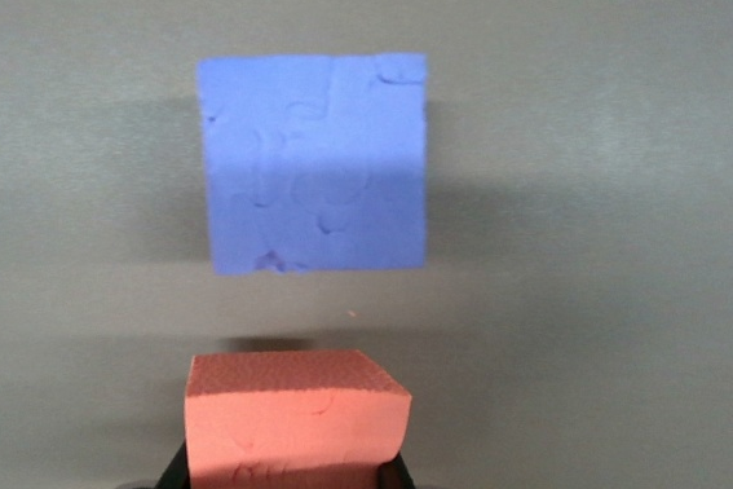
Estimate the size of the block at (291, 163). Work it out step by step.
Physical size ≈ 6.0 cm
Endpoints: (204, 166), (424, 159)
Size in pixels = √((424 - 204)² + (166 - 159)²) = 220 px
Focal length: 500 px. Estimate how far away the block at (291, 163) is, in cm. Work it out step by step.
Distance = focal length × physical size / size in pixels = 500 × 6.0 / 220 = 13.6 cm
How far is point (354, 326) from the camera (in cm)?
21.0
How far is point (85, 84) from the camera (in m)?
0.182
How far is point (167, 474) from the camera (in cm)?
13.1
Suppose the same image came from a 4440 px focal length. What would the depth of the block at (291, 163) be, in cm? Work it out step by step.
Distance = focal length × physical size / size in pixels = 4440 × 6.0 / 220 = 121.1 cm
